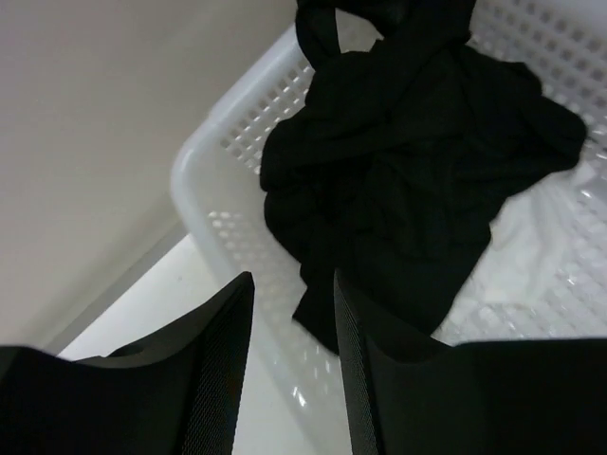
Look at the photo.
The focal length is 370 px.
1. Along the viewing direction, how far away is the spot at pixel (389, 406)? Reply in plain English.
From where the picture was taken, the spot at pixel (389, 406) is about 5.6 centimetres away.
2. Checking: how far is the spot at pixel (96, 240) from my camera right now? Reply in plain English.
The spot at pixel (96, 240) has a depth from the camera of 38.4 centimetres.
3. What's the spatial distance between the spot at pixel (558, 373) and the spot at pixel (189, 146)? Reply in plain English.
The spot at pixel (189, 146) lies at a distance from the spot at pixel (558, 373) of about 27.4 centimetres.
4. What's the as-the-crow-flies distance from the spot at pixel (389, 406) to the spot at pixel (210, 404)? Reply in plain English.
A string stretched from the spot at pixel (389, 406) to the spot at pixel (210, 404) would measure 4.5 centimetres.
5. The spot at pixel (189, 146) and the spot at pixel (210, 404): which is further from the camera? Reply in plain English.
Of the spot at pixel (189, 146) and the spot at pixel (210, 404), the one farther from the camera is the spot at pixel (189, 146).
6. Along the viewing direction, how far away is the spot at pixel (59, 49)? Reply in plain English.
Looking through the camera, the spot at pixel (59, 49) is about 22.9 centimetres away.
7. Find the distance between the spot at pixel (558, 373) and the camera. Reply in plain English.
The spot at pixel (558, 373) has a depth from the camera of 3.2 centimetres.
